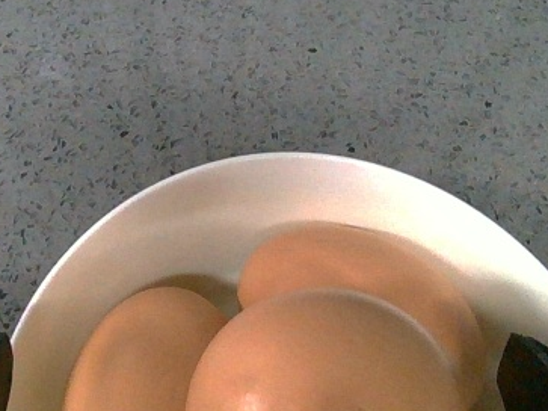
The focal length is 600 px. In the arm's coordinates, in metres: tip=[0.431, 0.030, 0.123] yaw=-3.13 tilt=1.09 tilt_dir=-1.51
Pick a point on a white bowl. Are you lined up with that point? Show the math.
White bowl: pixel (168, 225)
Going straight down, the gripper lands at: (244, 352)
Offset right in the image: about -0.016 m
Offset up in the image: about 0.036 m
Image right, in the arm's axes = (cos(yaw), sin(yaw)) = (cos(-3.13), sin(-3.13)) = (-1.000, -0.012)
Image up, in the arm's axes = (-sin(yaw), cos(yaw)) = (0.012, -1.000)
Move = offset right * image right + offset up * image up = -0.016 * (-1.000, -0.012) + 0.036 * (0.012, -1.000) = (0.016, -0.036) m
Target = tip + move = (0.431, 0.030) + (0.016, -0.036) = (0.447, -0.006) m
Length of the move = sqrt(0.016^2 + (-0.036)^2) = 0.039 m
Lined up (within 0.02 m)? 0.039 >= 0.02, so no
